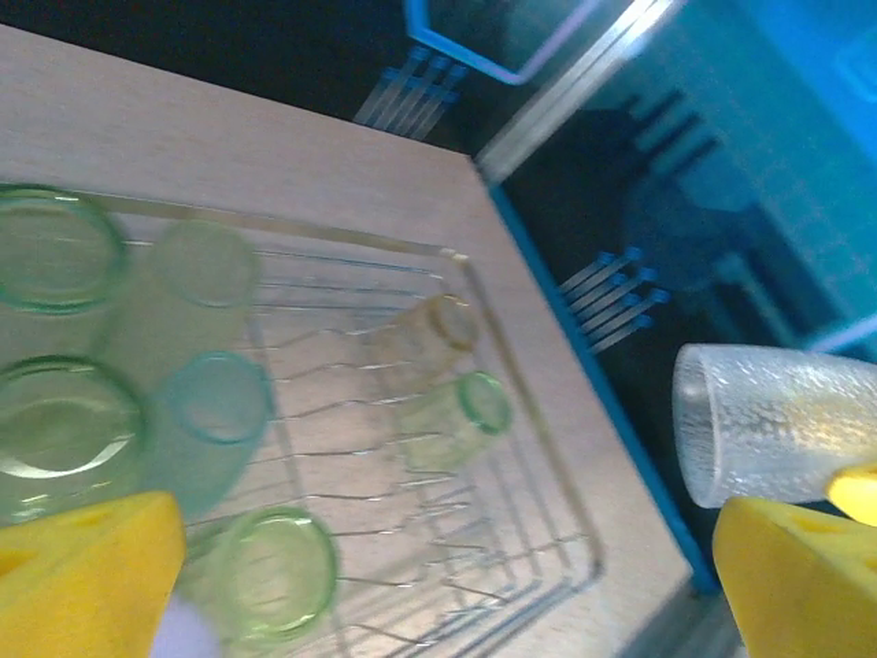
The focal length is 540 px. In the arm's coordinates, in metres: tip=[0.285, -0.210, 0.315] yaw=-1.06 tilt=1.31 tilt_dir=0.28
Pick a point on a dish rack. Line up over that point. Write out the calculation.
Dish rack: pixel (458, 558)
Spot straight below the gripper: below the picture
Offset right in the picture ≈ 0.254 m
Offset up in the picture ≈ 0.132 m
Picture right, in the arm's axes = (cos(yaw), sin(yaw)) = (cos(-1.06), sin(-1.06)) = (0.489, -0.872)
Picture up, in the arm's axes = (-sin(yaw), cos(yaw)) = (0.872, 0.489)
Move = offset right × picture right + offset up × picture up = 0.254 × (0.489, -0.872) + 0.132 × (0.872, 0.489) = (0.239, -0.157) m
Target = tip + move = (0.285, -0.210) + (0.239, -0.157) = (0.524, -0.367) m
Distance to move = √(0.239² + (-0.157)²) = 0.286 m
Lined up before the move (within 0.02 m)? 0.286 ≥ 0.02, so no
